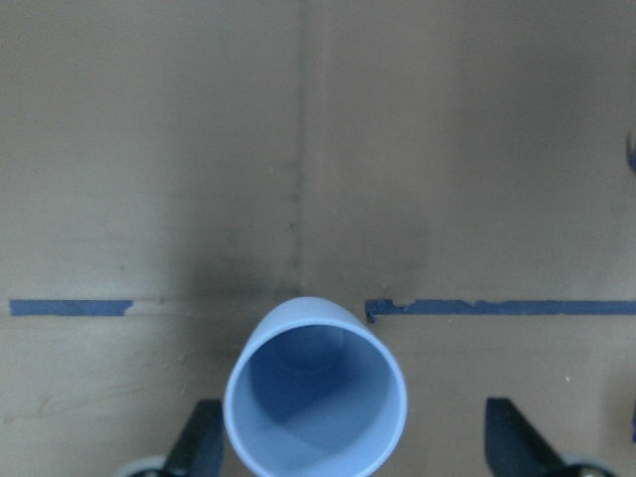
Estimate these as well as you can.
What's the camera's distance to the spot at column 37, row 44? Reply in plain English.
About 271 mm.
What's the camera's distance to the spot at column 562, row 16? Reply in plain English.
About 299 mm.
What's the camera's distance to the spot at column 54, row 122? Reply in plain English.
About 276 mm.
What's the camera's distance to the spot at column 89, row 396? Reply in plain English.
About 294 mm.
What's the camera's distance to the spot at column 141, row 68? Reply in plain English.
About 278 mm.
What's the camera's distance to the spot at column 536, row 168? Reply in plain English.
About 308 mm.
What's the camera depth reading for the spot at column 352, row 322? Reply in plain English.
Close to 222 mm.
what's the real distance the spot at column 141, row 68 to the spot at column 352, row 322
Reply in plain English.
Estimated: 198 mm.
